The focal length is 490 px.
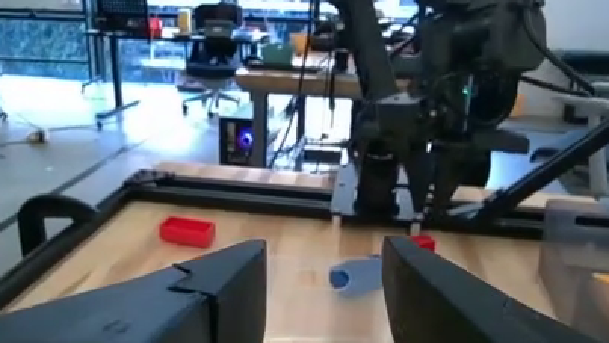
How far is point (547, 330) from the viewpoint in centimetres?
6.6

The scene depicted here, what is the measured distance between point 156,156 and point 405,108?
3.09 meters

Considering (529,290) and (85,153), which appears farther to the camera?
(85,153)

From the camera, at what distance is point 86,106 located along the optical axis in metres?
4.29

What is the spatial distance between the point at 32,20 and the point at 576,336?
5.19 meters

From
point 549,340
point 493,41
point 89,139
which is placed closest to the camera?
point 549,340

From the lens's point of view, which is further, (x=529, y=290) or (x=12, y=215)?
(x=12, y=215)

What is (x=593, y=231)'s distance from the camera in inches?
23.23

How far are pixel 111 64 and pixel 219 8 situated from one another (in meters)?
1.25

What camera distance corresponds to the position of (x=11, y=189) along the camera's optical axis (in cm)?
275.6

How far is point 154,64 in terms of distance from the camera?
14.380ft

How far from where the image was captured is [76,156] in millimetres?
3318

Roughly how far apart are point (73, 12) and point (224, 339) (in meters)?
4.84

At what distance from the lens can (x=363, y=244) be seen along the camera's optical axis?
0.64 metres

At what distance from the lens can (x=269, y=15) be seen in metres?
4.04

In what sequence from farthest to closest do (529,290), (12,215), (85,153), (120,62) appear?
(120,62) > (85,153) > (12,215) > (529,290)

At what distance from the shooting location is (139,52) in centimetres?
436.6

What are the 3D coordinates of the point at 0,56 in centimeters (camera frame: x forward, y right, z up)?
(450.7, -290.8, 109.9)

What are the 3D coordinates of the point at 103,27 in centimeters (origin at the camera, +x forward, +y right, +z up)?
(388.6, -163.4, 116.6)

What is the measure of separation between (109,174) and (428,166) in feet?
9.20

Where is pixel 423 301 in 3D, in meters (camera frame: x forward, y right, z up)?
(0.082, 0.020, -0.022)

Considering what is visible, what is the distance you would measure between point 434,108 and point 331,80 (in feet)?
4.57

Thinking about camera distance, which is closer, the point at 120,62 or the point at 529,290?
the point at 529,290
